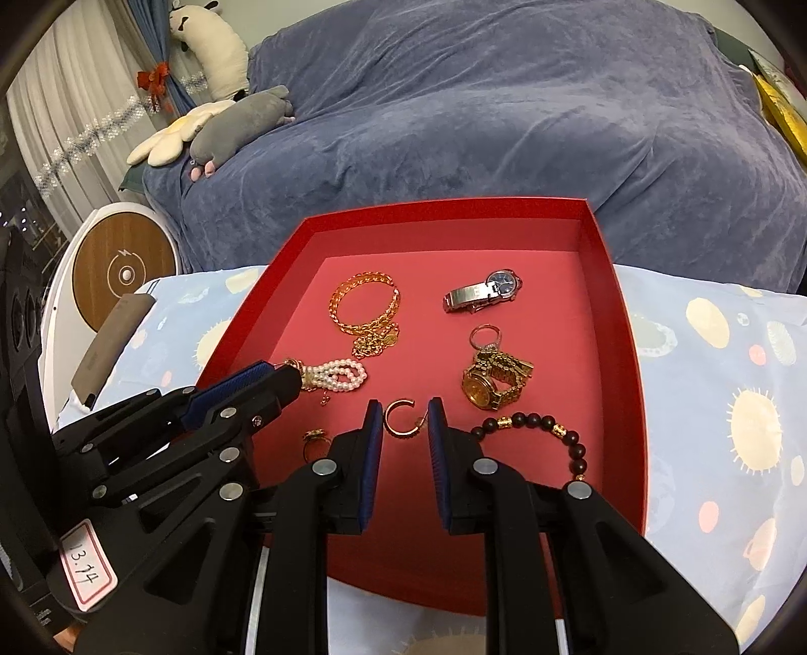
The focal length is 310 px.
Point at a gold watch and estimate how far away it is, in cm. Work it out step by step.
Pixel: (492, 367)
Edge pixels: (470, 366), (520, 394)
Span in the image = sqrt((520 - 470)**2 + (394 - 366)**2) = 57 px
True span ~ 3.1 cm
Depth = focal length * true span / span in the image = 310 * 3.1 / 57 = 16.9 cm
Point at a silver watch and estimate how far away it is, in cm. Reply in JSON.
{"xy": [503, 285], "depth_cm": 20.3}
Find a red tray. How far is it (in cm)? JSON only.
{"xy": [564, 324], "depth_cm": 18.1}
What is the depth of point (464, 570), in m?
0.11
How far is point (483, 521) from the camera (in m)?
0.07
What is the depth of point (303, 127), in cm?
75.8
